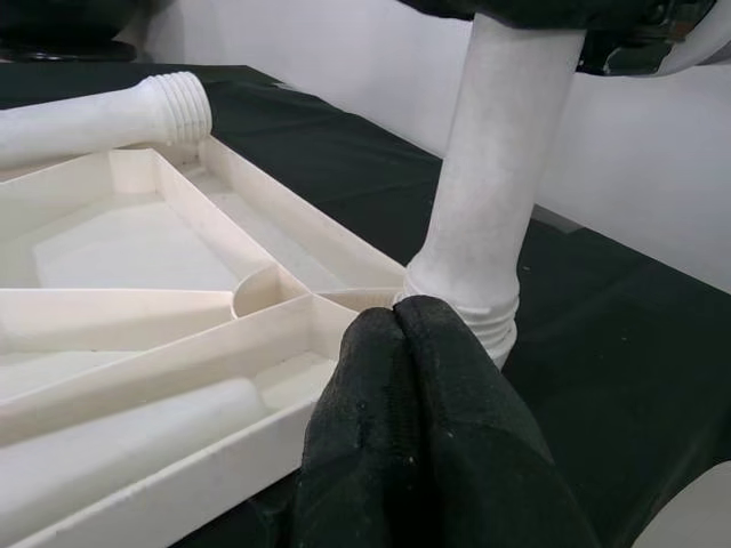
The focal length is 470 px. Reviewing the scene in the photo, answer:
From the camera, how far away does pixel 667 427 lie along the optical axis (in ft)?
0.758

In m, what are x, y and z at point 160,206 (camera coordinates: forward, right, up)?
(0.328, -0.150, 0.046)

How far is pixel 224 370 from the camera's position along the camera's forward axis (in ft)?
0.671

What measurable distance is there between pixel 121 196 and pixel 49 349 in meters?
0.153

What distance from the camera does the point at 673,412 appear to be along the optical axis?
24.0 cm

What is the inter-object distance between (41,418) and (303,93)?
660 mm

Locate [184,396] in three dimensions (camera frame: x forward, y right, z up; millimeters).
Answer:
(174, -71, -47)

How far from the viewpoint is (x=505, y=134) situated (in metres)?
0.167

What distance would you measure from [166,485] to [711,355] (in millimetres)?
305

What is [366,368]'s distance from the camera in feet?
0.230

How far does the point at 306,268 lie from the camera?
30.4 centimetres

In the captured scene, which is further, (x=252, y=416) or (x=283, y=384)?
(x=283, y=384)

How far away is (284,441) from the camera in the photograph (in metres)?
0.172

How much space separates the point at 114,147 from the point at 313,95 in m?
0.431

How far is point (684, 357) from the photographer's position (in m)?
0.278

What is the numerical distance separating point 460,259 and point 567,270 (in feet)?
0.629

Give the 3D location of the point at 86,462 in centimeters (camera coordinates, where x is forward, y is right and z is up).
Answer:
(14.1, -8.8, -5.8)

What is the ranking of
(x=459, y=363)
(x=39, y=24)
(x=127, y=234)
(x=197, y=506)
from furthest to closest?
1. (x=39, y=24)
2. (x=127, y=234)
3. (x=197, y=506)
4. (x=459, y=363)

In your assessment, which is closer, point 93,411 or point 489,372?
point 489,372

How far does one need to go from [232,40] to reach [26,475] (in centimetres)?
85.8

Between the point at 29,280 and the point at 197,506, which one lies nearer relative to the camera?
the point at 197,506

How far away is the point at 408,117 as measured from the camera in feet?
1.961

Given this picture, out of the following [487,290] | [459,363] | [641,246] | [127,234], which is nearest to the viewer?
[459,363]
